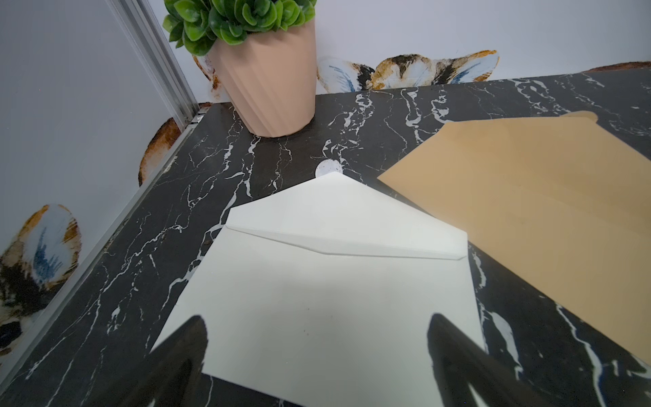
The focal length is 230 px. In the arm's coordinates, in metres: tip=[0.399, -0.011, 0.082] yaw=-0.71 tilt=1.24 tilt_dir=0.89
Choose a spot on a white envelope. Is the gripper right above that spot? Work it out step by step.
White envelope: pixel (329, 272)
Where the gripper would land: (329, 364)
Error right in the picture ≈ 0.001 m
Error up in the picture ≈ 0.057 m
Picture right, in the arm's axes = (cos(yaw), sin(yaw)) = (cos(-0.71), sin(-0.71)) = (0.758, -0.652)
Picture up, in the arm's axes = (-sin(yaw), cos(yaw)) = (0.652, 0.758)
Move = error right × picture right + error up × picture up = 0.001 × (0.758, -0.652) + 0.057 × (0.652, 0.758) = (0.038, 0.043) m
Goal = tip + move = (0.399, -0.011) + (0.038, 0.043) = (0.437, 0.032) m
Distance to move = √(0.038² + 0.043²) = 0.057 m
Lined up (within 0.02 m)? 0.057 ≥ 0.02, so no
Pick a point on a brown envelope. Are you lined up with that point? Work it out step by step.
Brown envelope: pixel (541, 184)
Where the gripper would land: (329, 364)
Error right in the picture ≈ 0.200 m
Error up in the picture ≈ 0.122 m
Picture right, in the arm's axes = (cos(yaw), sin(yaw)) = (cos(-0.71), sin(-0.71)) = (0.758, -0.652)
Picture up, in the arm's axes = (-sin(yaw), cos(yaw)) = (0.652, 0.758)
Move = error right × picture right + error up × picture up = 0.200 × (0.758, -0.652) + 0.122 × (0.652, 0.758) = (0.231, -0.038) m
Goal = tip + move = (0.399, -0.011) + (0.231, -0.038) = (0.630, -0.049) m
Distance to move = √(0.231² + (-0.038)²) = 0.234 m
Lined up (within 0.02 m)? 0.234 ≥ 0.02, so no
